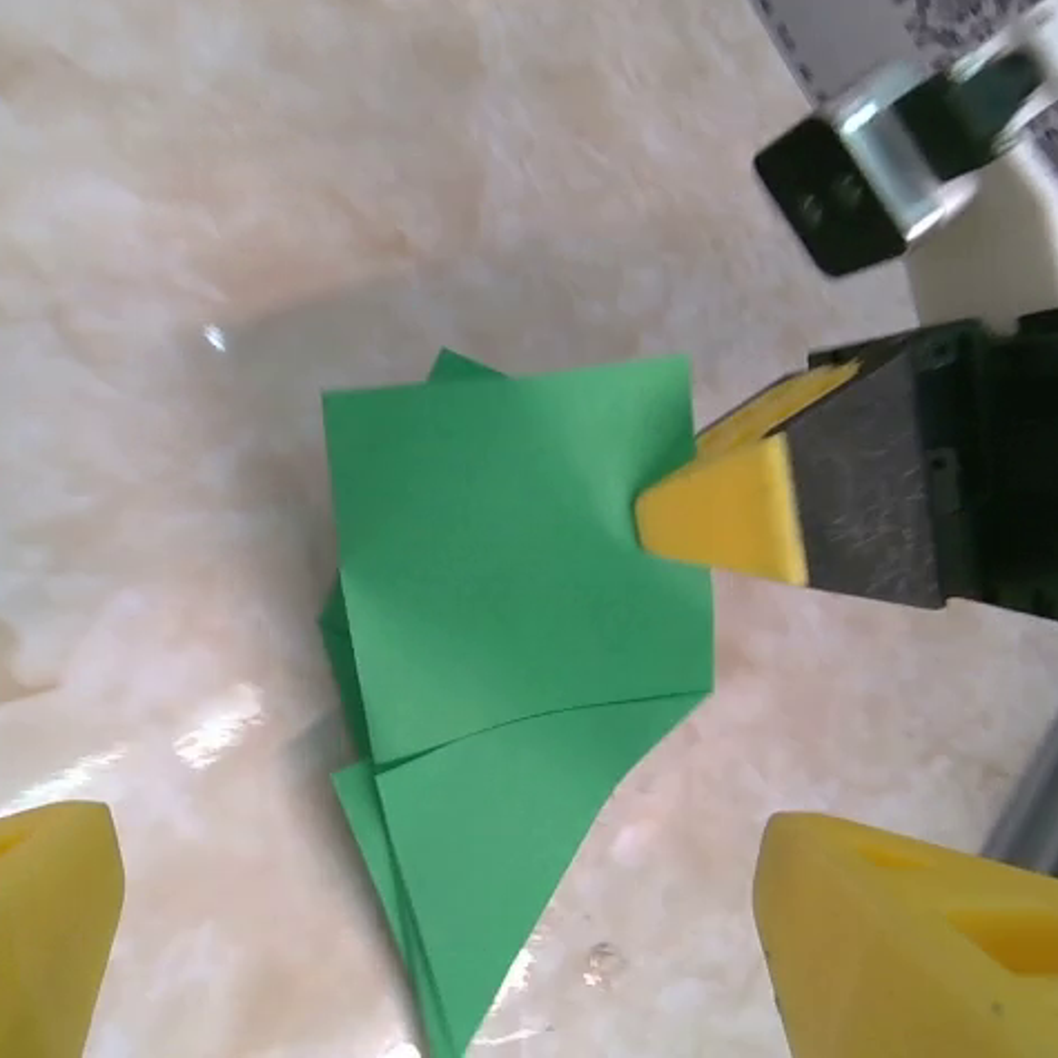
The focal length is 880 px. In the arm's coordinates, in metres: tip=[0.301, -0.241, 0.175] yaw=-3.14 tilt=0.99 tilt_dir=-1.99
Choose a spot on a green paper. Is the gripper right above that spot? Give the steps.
Green paper: pixel (504, 595)
Spot straight below the gripper: (97, 883)
Gap right in the image ≈ 0.066 m
Gap up in the image ≈ 0.065 m
Image right, in the arm's axes = (cos(yaw), sin(yaw)) = (cos(-3.14), sin(-3.14)) = (-1.000, -0.002)
Image up, in the arm's axes = (-sin(yaw), cos(yaw)) = (0.002, -1.000)
Move = gap right * image right + gap up * image up = 0.066 * (-1.000, -0.002) + 0.065 * (0.002, -1.000) = (-0.066, -0.065) m
New position = tip + move = (0.301, -0.241) + (-0.066, -0.065) = (0.235, -0.306) m
Distance to move = sqrt((-0.066)^2 + (-0.065)^2) = 0.093 m
Lined up (within 0.02 m)? 0.093 >= 0.02, so no
